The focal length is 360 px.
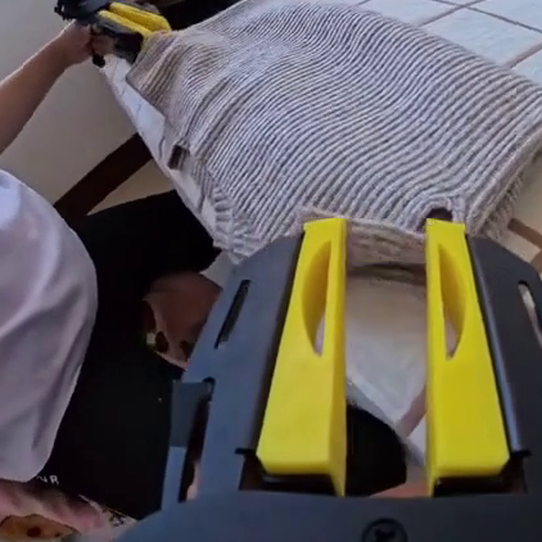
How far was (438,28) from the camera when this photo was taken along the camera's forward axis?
1.478ft

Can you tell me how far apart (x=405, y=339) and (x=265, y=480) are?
8.12 inches

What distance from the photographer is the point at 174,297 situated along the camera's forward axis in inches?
26.93

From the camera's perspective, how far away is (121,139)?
1674 millimetres

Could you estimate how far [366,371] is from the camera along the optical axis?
0.262m

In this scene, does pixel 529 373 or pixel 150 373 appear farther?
pixel 150 373

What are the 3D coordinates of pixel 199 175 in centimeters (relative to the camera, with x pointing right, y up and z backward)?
(-9.5, 12.0, -46.0)

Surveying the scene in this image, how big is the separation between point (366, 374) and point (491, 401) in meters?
0.213

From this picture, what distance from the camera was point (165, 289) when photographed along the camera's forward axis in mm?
684

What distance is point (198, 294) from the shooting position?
0.714 m

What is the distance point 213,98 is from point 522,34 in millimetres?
471

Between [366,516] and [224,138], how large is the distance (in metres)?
0.401

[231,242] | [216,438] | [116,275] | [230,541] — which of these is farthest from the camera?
[116,275]

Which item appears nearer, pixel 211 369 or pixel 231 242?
pixel 211 369

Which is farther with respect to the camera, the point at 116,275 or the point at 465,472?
the point at 116,275

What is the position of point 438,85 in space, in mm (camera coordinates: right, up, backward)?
(140, 171, -273)

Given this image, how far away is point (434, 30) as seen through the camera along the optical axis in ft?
1.475

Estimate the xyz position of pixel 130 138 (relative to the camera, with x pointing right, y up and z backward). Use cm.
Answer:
(-71.5, 62.3, -168.1)

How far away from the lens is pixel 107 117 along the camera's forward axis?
158.4 cm

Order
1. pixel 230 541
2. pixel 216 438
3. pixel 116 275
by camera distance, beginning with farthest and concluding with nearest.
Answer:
1. pixel 116 275
2. pixel 216 438
3. pixel 230 541

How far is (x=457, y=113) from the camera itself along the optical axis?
24.9 cm

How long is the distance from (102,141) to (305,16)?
1.501m

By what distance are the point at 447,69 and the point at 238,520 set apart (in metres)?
0.358
